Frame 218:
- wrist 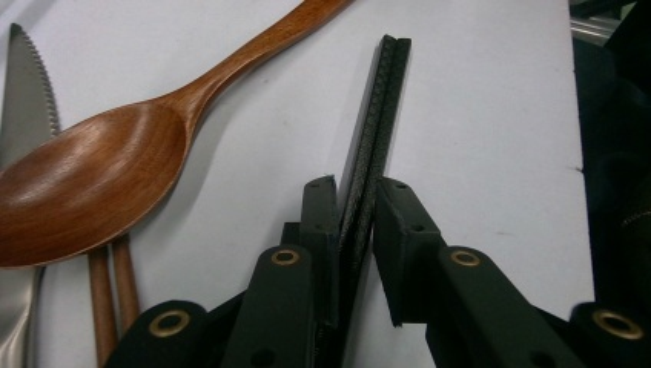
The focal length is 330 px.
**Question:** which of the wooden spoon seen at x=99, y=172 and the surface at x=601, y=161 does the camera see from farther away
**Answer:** The surface at x=601, y=161.

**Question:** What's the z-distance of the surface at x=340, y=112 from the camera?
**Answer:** 134 mm.

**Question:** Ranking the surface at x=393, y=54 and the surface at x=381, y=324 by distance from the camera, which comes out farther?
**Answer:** The surface at x=393, y=54.

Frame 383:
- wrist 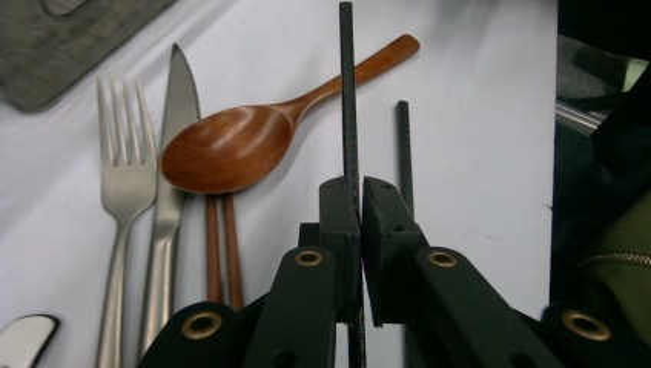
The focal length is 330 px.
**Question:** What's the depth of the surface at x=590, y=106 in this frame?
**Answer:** 1148 mm.

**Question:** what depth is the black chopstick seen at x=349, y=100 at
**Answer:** 117 mm.

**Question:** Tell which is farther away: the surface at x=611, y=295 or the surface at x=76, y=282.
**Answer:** The surface at x=611, y=295.

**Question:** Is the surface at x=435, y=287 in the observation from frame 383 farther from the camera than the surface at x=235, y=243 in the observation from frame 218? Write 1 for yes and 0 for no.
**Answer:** 0

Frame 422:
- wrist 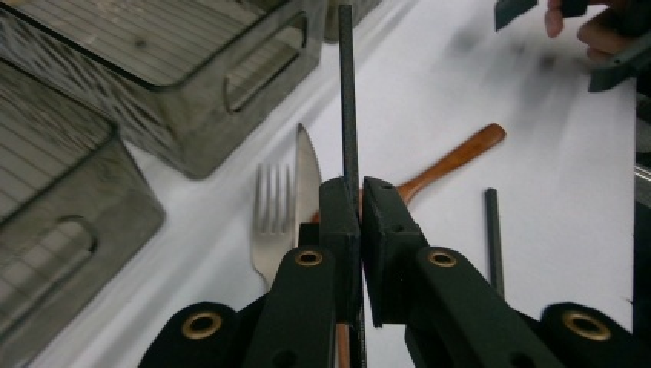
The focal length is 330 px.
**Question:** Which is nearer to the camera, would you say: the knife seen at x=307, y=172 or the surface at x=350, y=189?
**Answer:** The surface at x=350, y=189.

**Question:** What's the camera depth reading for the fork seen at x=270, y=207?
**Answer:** 205 mm.

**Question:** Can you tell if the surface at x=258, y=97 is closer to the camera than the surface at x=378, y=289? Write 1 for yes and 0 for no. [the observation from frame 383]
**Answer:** 0

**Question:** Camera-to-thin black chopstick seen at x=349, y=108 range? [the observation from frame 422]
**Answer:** 116 mm.

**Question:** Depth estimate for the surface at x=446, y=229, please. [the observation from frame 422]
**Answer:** 213 mm.

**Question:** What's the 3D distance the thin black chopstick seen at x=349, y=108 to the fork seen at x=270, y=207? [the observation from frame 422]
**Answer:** 107 mm.

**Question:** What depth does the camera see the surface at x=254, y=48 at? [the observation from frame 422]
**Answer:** 184 mm.

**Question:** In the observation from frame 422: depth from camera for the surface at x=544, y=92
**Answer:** 296 mm.

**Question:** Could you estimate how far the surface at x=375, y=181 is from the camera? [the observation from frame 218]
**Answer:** 101 mm.

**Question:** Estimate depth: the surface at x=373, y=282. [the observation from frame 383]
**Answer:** 82 mm.

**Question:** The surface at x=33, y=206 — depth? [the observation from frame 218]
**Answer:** 93 mm.

